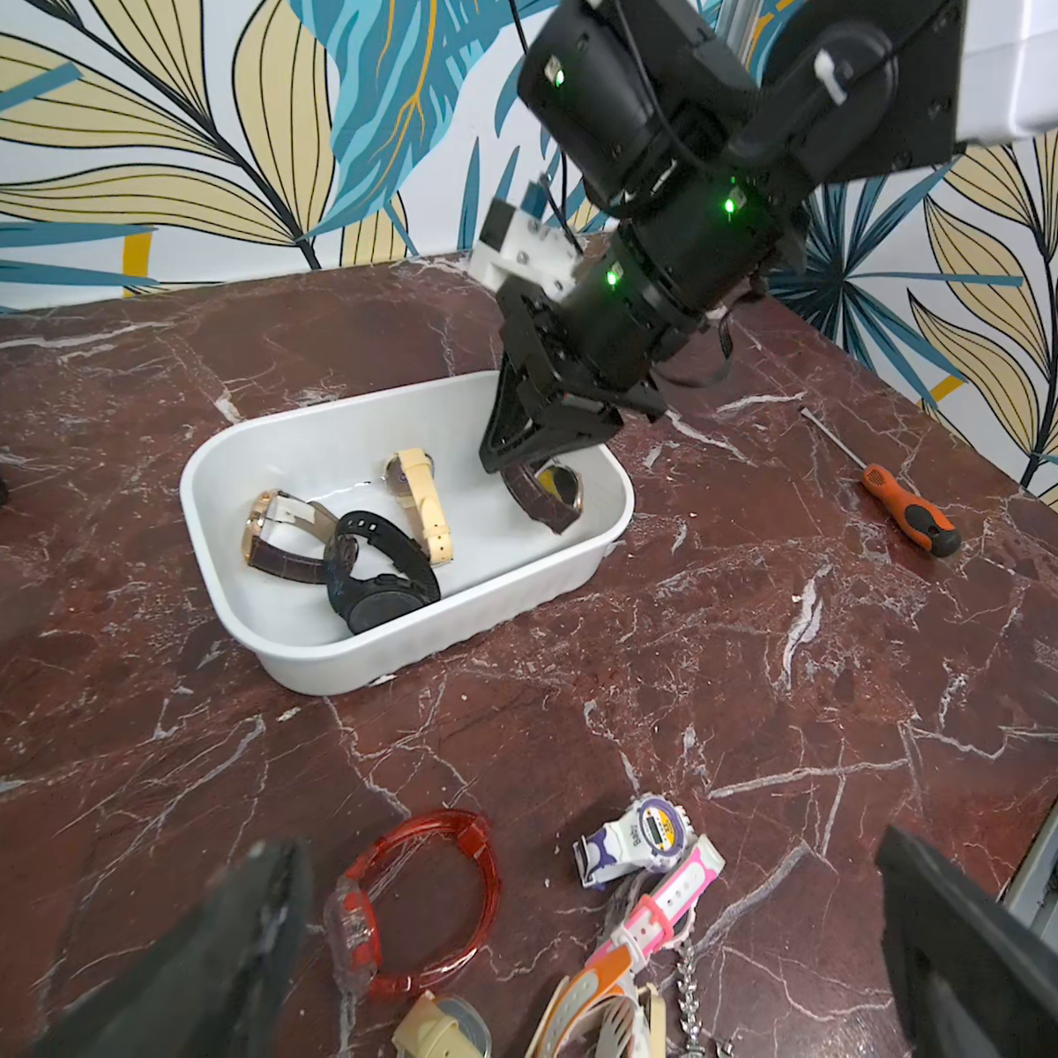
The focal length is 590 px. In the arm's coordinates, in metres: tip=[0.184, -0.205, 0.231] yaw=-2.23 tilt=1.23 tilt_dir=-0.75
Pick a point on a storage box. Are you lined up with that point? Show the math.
Storage box: at (319, 453)
Where the gripper would land if lowered straight down: (465, 1017)
Error right in the picture ~ -0.137 m
Error up in the picture ~ 0.271 m
Picture right, in the arm's axes = (cos(yaw), sin(yaw)) = (cos(-2.23), sin(-2.23)) = (-0.612, -0.790)
Picture up, in the arm's axes = (-sin(yaw), cos(yaw)) = (0.790, -0.612)
Move = error right * picture right + error up * picture up = -0.137 * (-0.612, -0.790) + 0.271 * (0.790, -0.612) = (0.298, -0.058) m
Goal = tip + move = (0.184, -0.205) + (0.298, -0.058) = (0.482, -0.263) m
Length of the move = sqrt(0.298**2 + (-0.058)**2) = 0.304 m
Lined up (within 0.02 m)? 0.304 >= 0.02, so no
